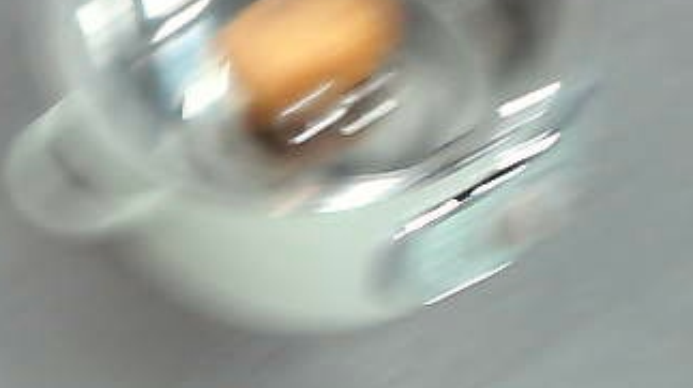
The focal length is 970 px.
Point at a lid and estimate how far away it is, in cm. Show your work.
Location: (299, 9)
Opposite edges: (39, 12), (565, 12)
Size in pixels = 565 - 39 = 526 px
True size ≈ 22.8 cm
Depth = focal length × true size / size in pixels = 970 × 22.8 / 526 = 42.0 cm
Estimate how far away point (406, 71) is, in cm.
47.8
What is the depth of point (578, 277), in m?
0.503
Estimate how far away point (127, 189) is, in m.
0.410
